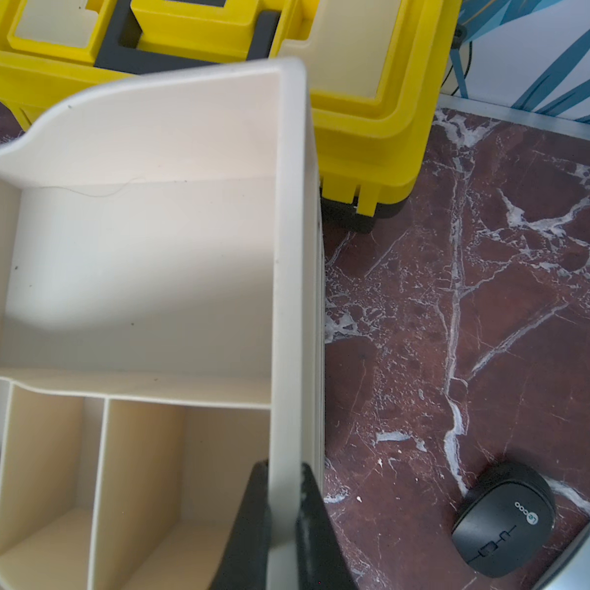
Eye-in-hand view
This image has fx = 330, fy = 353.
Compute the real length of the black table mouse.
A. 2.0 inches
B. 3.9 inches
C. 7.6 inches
B
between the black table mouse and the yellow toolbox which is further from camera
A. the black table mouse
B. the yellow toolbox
A
